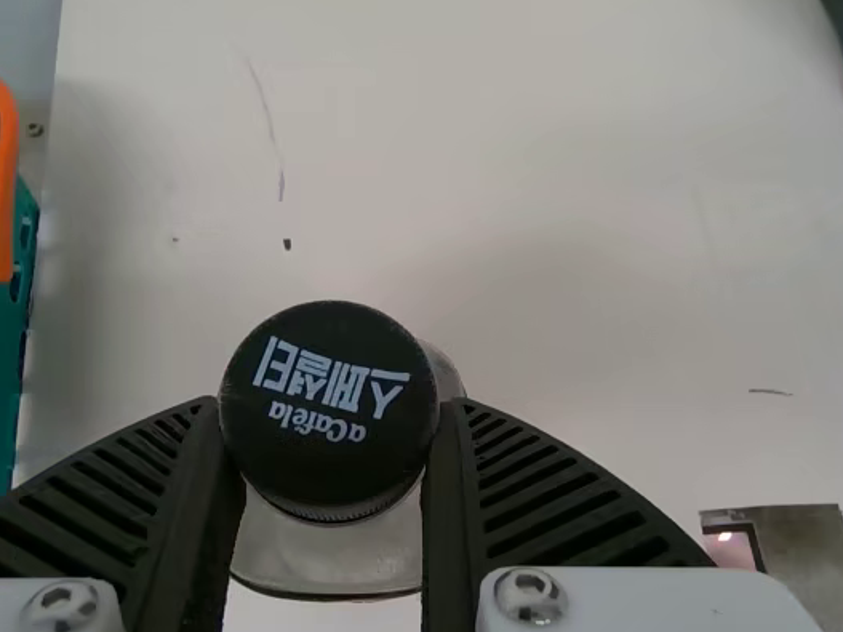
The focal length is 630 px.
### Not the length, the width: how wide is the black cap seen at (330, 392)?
Looks like 39 mm.

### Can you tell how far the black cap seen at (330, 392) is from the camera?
It's about 110 mm away.

